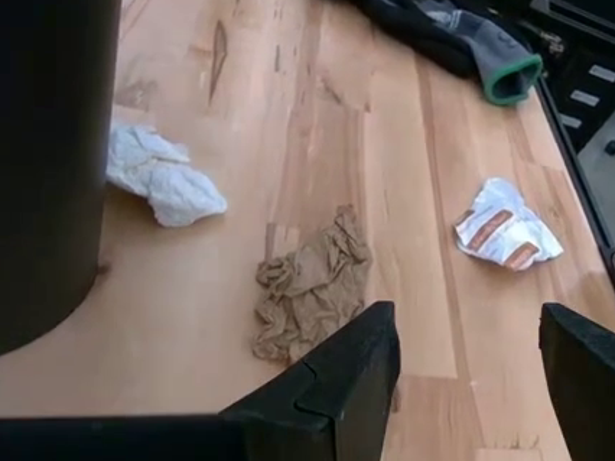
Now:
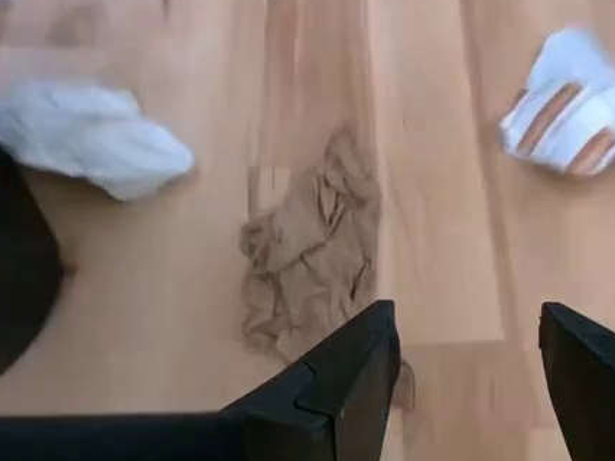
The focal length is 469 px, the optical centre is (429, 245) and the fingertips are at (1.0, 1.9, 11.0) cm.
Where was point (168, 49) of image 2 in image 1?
[211, 127]
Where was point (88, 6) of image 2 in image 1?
[149, 82]
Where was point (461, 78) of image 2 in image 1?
[428, 194]
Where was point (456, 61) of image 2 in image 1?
[425, 182]
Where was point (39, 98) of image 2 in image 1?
[126, 133]
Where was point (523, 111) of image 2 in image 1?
[471, 223]
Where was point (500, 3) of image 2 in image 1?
[454, 153]
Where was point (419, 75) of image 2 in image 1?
[399, 186]
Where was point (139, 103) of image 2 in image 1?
[189, 157]
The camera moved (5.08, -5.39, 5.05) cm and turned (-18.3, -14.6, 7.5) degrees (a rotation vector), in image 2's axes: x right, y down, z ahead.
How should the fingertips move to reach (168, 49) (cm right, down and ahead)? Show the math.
In image 1: (211, 127)
Lens distortion: small
With the camera's turn undone = (211, 127) rotated by (18.3, 14.6, -7.5) degrees = (302, -8)
Parallax in x = 302 - 168 = 134 px
Pixels from centre = 302 - 429 = -127 px
Depth = (focal length * move right - pixels from centre * move ahead) / parallax = (469 * 5.08 - (-127) * 5.05) / 134 = (2382.52 - (-641.35)) / 134 = 3023.87 / 134 = 22.6 cm
Right of the camera ~ -12.8 cm
Down from the camera ~ -9.5 cm
From the fingertips = (right, down, depth) - fingertips = (-12.8, -9.5, 22.6) - (1.0, 1.9, 11.0) = (-13.8, -11.4, 11.6) cm
Would the fingertips close on that exact spot? no
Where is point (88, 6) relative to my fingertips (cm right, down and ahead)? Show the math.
In image 1: (149, 82)
Lens distortion: small
With the camera's turn undone = (149, 82) rotated by (18.3, 14.6, -7.5) degrees = (235, -44)
Parallax in x = 235 - 88 = 147 px
Pixels from centre = 235 - 429 = -194 px
Depth = (focal length * move right - pixels from centre * move ahead) / parallax = (469 * 5.08 - (-194) * 5.05) / 147 = (2382.52 - (-979.7)) / 147 = 3362.22 / 147 = 22.9 cm
Right of the camera ~ -16.9 cm
Down from the camera ~ -11.8 cm
From the fingertips = (right, down, depth) - fingertips = (-16.9, -11.8, 22.9) - (1.0, 1.9, 11.0) = (-17.9, -13.7, 11.9) cm
Would the fingertips close on that exact spot? no
